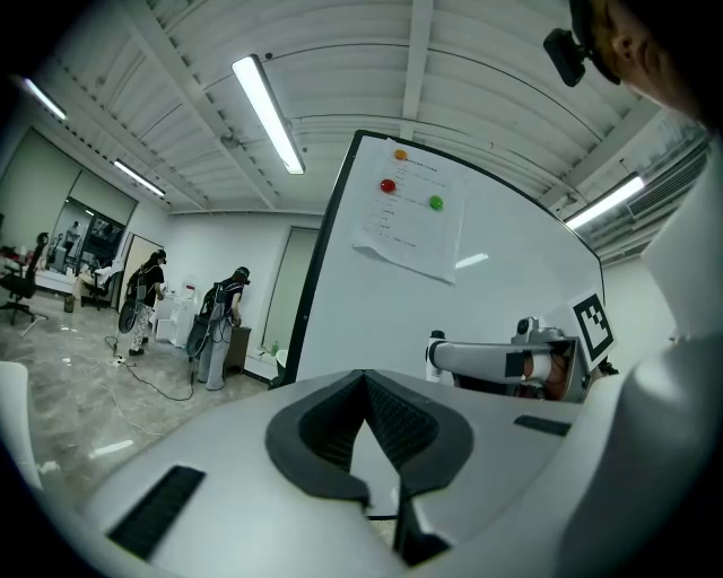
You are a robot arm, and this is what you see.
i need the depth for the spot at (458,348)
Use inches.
The spot at (458,348) sits about 5.1 inches away.
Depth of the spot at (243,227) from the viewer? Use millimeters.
Close to 2599 millimeters.
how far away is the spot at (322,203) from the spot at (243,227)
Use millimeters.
That's roughly 1536 millimeters.
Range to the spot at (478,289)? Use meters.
The depth is 0.285 meters.
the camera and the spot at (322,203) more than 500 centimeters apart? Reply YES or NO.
NO.
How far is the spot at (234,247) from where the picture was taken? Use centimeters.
I'd say 252.5 centimeters.
